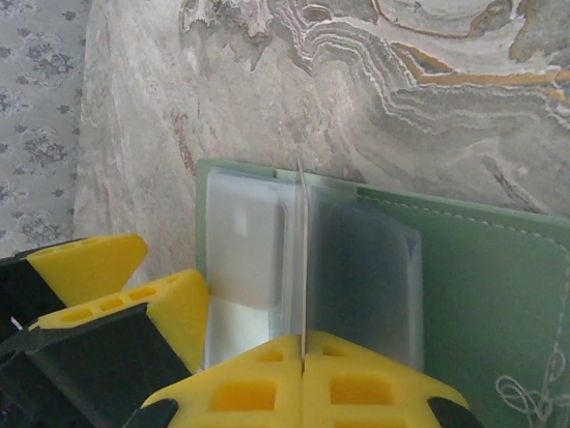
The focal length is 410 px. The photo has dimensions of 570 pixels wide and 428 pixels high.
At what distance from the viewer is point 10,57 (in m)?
0.482

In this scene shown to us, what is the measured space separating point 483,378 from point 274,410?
5.5cm

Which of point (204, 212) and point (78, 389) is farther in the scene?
point (204, 212)

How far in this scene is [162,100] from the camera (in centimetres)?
26.1

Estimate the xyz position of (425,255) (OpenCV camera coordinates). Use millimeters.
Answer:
(36, 11, 102)

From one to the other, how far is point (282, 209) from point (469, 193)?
67 mm

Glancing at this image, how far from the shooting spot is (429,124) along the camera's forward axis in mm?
101

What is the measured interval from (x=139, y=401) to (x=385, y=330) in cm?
9.1

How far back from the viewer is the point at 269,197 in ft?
0.489

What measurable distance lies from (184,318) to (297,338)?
7.9 centimetres

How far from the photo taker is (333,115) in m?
0.130

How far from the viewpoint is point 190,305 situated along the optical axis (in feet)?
0.532

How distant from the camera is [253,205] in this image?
15.7cm

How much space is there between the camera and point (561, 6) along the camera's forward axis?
7.6cm

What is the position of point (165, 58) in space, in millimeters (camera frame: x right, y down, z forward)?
(-76, -99, 255)

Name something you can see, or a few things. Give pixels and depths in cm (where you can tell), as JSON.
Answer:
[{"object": "counter", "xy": [432, 76], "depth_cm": 10.0}, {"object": "card holder", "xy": [504, 293], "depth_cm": 8.6}, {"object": "thin pale sheet", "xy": [302, 262]}]

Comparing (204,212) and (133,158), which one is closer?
(204,212)

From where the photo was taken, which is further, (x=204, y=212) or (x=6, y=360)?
(x=204, y=212)
